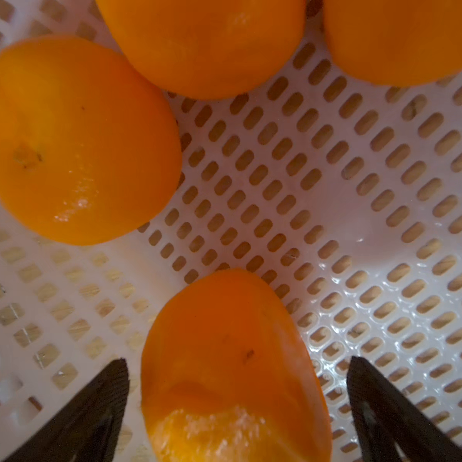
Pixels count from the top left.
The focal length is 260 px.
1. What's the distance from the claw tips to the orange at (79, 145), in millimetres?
93 millimetres from the fingertips.
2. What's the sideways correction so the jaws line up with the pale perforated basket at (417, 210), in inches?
Roughly 3.1 inches right.
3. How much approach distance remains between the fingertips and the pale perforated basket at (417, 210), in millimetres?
Around 45 millimetres to go.
